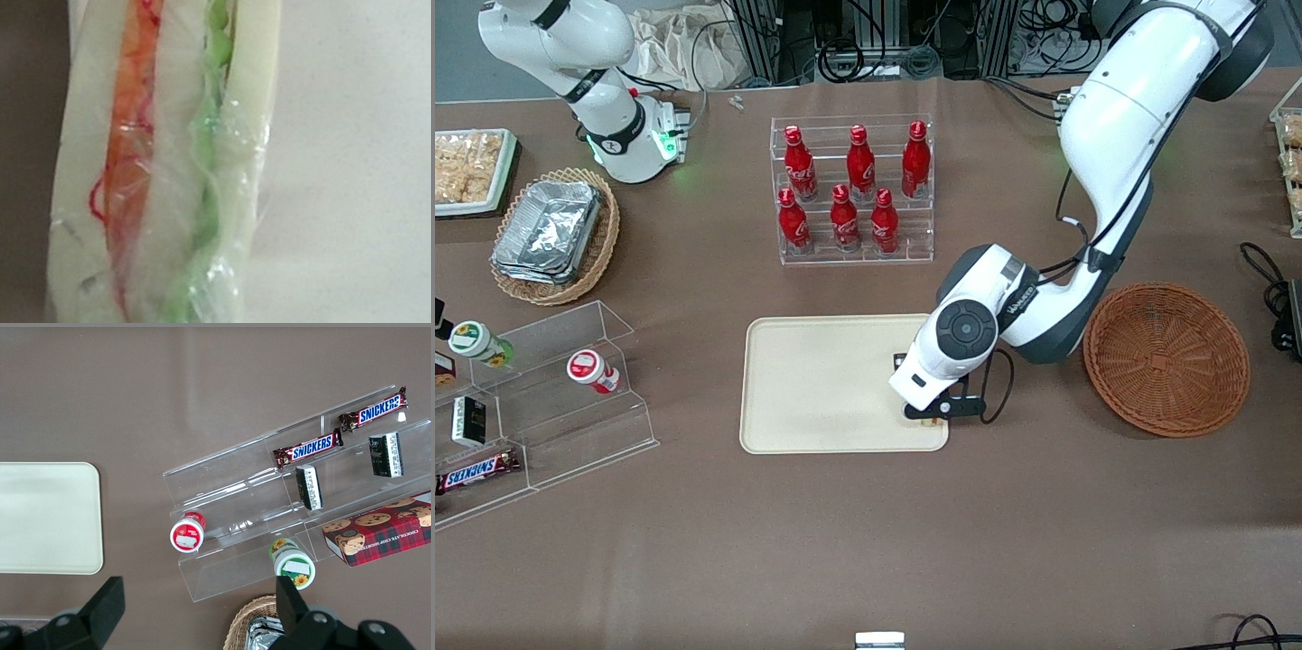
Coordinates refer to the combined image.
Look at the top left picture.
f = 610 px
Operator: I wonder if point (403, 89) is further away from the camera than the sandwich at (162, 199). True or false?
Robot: true
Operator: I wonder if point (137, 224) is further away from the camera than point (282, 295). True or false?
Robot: false
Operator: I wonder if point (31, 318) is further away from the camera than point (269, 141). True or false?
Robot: true
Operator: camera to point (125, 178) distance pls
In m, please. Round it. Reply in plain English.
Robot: It's roughly 0.12 m from the lens.
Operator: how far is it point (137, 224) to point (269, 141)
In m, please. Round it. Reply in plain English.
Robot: Straight line: 0.11 m.
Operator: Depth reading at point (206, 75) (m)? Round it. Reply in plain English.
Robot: Roughly 0.13 m.
